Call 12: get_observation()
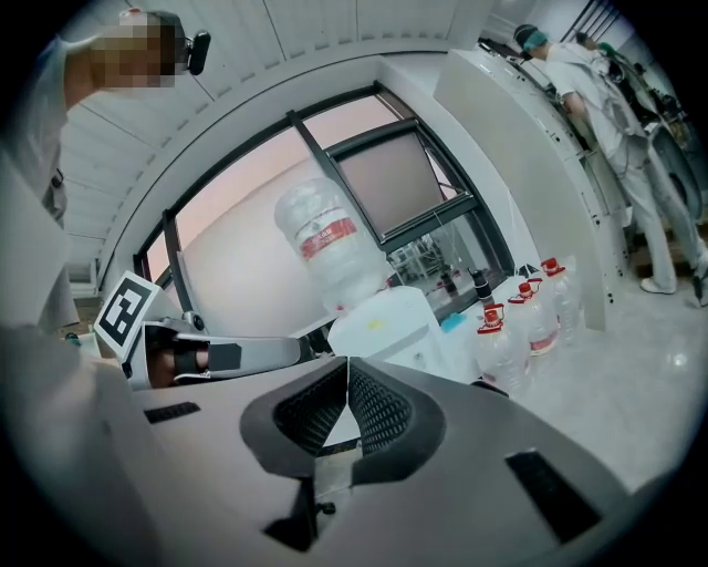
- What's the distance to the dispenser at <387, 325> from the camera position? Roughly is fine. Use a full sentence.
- The distance from the camera to the dispenser at <387, 325> comes out to 17 inches.
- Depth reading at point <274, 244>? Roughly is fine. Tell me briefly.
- Point <274, 244> lies at roughly 46 inches from the camera.
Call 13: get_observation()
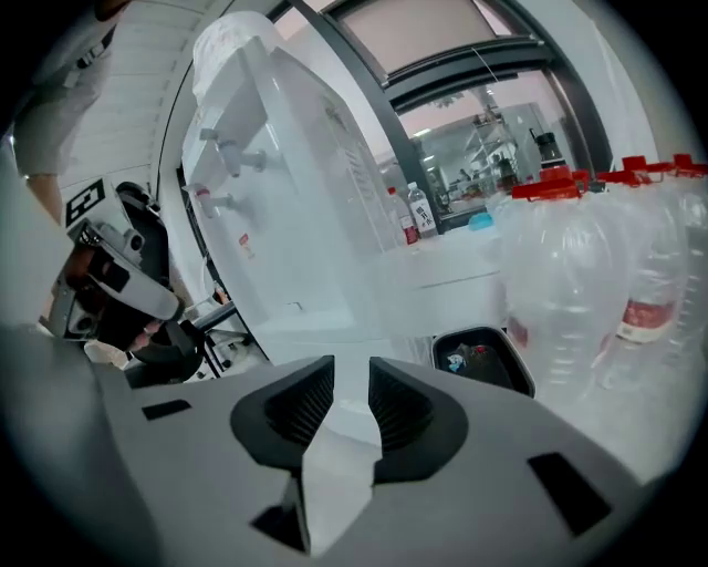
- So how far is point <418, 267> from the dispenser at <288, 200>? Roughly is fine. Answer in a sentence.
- The actual distance between point <418, 267> and the dispenser at <288, 200> is close to 16 inches.
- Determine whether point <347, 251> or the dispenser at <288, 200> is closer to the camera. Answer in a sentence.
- Between point <347, 251> and the dispenser at <288, 200>, the one that comes first in depth is point <347, 251>.
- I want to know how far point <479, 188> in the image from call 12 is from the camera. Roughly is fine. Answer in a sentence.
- Relative to the camera, point <479, 188> in the image from call 12 sits at a depth of 40 inches.
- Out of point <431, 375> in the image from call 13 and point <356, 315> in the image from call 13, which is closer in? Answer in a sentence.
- Of point <431, 375> in the image from call 13 and point <356, 315> in the image from call 13, the shallower in depth is point <431, 375> in the image from call 13.
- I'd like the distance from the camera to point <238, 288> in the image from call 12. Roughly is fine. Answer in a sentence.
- The range from the camera to point <238, 288> in the image from call 12 is 47 inches.
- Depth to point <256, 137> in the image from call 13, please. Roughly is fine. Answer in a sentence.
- By my estimate, point <256, 137> in the image from call 13 is 7 inches from the camera.
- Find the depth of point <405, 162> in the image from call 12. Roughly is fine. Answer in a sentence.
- Looking through the camera, point <405, 162> in the image from call 12 is about 47 inches away.
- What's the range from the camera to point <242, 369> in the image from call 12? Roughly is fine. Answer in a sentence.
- Point <242, 369> in the image from call 12 sits 4 inches from the camera.
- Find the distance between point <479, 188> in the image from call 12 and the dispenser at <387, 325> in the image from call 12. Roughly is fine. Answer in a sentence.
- As the crow flies, point <479, 188> in the image from call 12 to the dispenser at <387, 325> in the image from call 12 is 53 inches.
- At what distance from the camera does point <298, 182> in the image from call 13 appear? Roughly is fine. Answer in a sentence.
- The estimated depth of point <298, 182> in the image from call 13 from the camera is 5 inches.
